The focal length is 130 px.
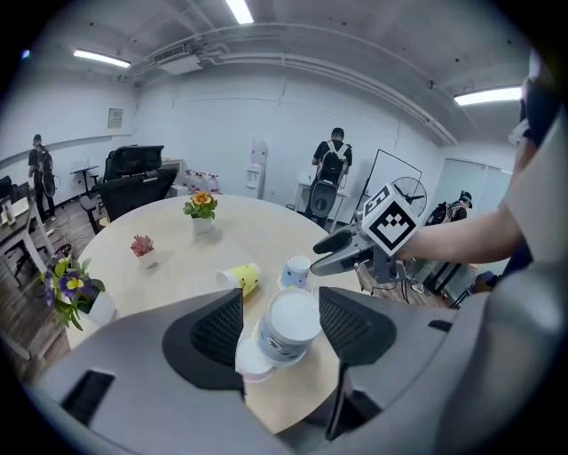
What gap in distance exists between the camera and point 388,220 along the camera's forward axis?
0.505 feet

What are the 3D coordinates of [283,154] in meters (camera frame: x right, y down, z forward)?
(0.025, -1.360, 2.403)

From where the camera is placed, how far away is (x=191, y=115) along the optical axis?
212.6 cm

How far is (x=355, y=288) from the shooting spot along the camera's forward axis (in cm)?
34.9

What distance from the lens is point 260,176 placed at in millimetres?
2434

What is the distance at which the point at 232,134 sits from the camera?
228.6 cm

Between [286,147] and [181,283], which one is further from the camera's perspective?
[286,147]

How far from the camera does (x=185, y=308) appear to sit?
0.051 metres

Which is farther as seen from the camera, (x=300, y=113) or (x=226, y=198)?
(x=300, y=113)

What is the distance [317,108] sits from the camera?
6.636 feet

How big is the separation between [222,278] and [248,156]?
268.6 cm

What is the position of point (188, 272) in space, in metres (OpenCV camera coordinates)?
(-0.237, 0.120, 0.289)

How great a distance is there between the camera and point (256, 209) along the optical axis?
72.3cm

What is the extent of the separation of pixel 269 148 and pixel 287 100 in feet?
3.348

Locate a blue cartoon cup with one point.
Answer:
(288, 326)

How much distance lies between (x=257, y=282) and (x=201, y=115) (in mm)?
3507

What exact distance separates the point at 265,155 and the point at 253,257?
8.099 feet

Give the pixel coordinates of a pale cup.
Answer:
(251, 362)

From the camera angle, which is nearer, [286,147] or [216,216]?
[216,216]
